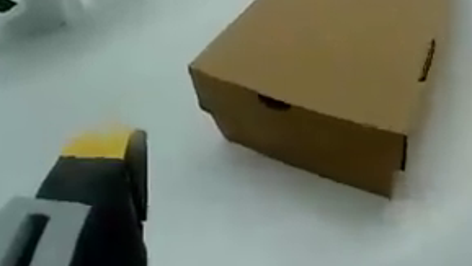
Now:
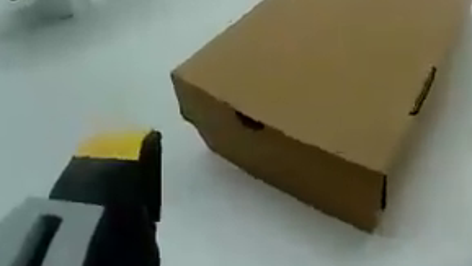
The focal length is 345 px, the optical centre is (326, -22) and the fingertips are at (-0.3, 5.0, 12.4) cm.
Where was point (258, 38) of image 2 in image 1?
[267, 27]
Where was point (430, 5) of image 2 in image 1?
out of view
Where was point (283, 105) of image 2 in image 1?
[302, 85]
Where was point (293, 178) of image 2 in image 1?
[310, 154]
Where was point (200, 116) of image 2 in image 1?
[217, 105]
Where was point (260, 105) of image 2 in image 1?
[282, 87]
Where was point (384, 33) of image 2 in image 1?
[383, 13]
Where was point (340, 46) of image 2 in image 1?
[345, 28]
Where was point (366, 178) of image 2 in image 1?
[386, 143]
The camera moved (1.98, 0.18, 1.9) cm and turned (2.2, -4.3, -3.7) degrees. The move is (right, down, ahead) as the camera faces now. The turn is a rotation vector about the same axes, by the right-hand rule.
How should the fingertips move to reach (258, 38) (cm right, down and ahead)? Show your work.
Same point in image 1: (267, 27)
Lens distortion: small
Without the rotation = (267, 27) rotated by (-2.2, 4.3, 3.7) degrees = (290, 37)
Disparity in x = 290 - 258 = 32 px
Pixels from centre = 290 - 326 = -36 px
Depth = (focal length * move right - pixels from centre * move ahead) / disparity = (345 * 1.98 - (-36) * 1.9) / 32 = (683.1 - (-68.4)) / 32 = 751.5 / 32 = 23.5 cm
Right of the camera = (x - centre x) * depth / focal length = (258 - 326) * 23.5 / 345 = -4.6 cm
Down from the camera = (y - centre y) * depth / focal length = (38 - (-22)) * 23.5 / 345 = 4.1 cm
From the fingertips = (right, down, depth) - fingertips = (-4.6, 4.1, 23.5) - (-0.3, 5.0, 12.4) = (-4.3, -0.9, 11.1) cm
Between the fingers? no
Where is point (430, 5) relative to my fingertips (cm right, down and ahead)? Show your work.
Same point in image 1: out of view, so can't triangulate
Depth by eye ≈ 25.9 cm
Right of the camera ≈ 8.1 cm
Down from the camera ≈ 2.1 cm
From the fingertips = (right, down, depth) - fingertips = (8.1, 2.1, 25.9) - (-0.3, 5.0, 12.4) = (8.4, -2.9, 13.5) cm
Between the fingers? no
